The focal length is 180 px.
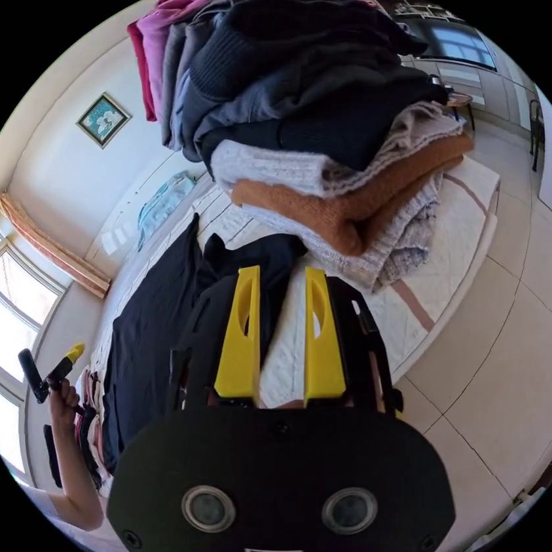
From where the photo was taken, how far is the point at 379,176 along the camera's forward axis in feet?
0.467

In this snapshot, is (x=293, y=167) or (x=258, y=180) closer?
(x=293, y=167)

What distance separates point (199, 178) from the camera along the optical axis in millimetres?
1822

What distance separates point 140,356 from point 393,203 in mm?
636

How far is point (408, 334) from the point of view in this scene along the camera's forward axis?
171 mm

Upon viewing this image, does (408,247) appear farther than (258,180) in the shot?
No

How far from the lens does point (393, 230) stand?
170 millimetres

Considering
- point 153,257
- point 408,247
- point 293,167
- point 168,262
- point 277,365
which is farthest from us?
point 153,257

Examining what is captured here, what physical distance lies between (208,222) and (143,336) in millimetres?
448

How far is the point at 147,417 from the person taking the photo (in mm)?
266

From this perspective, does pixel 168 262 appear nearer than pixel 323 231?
No

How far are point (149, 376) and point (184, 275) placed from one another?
0.928 feet

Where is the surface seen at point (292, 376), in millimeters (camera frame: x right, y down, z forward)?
(19, 117, 196)

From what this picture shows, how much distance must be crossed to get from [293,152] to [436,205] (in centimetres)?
17.3

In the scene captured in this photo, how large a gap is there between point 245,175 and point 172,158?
2392 millimetres

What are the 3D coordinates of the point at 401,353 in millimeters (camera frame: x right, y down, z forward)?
(144, 86, 169)

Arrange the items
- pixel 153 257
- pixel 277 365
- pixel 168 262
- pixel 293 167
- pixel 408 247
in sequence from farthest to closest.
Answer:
pixel 153 257, pixel 168 262, pixel 277 365, pixel 408 247, pixel 293 167

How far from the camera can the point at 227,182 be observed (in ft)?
1.135

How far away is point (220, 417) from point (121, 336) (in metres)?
0.910

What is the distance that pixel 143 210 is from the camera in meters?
1.805

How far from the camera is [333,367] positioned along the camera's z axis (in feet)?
0.208

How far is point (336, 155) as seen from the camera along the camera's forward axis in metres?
0.114

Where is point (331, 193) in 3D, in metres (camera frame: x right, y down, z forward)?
(0.042, -0.065, 0.132)
